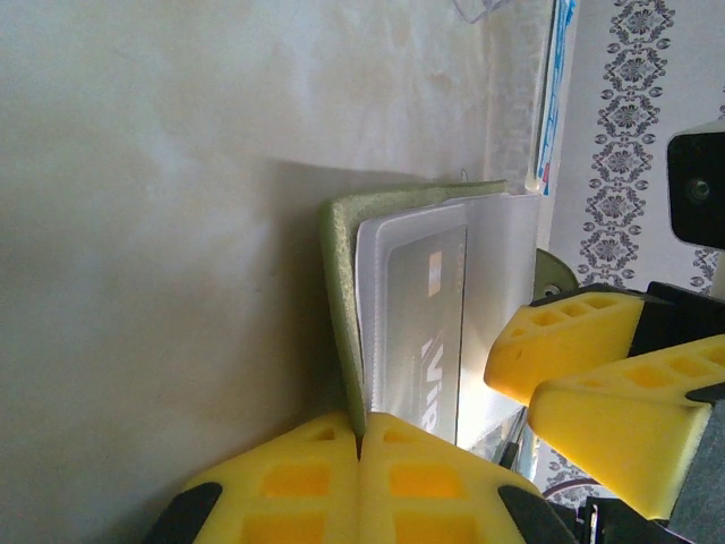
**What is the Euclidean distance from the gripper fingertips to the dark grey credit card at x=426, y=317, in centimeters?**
~3.5 cm

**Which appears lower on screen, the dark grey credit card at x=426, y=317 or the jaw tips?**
the jaw tips

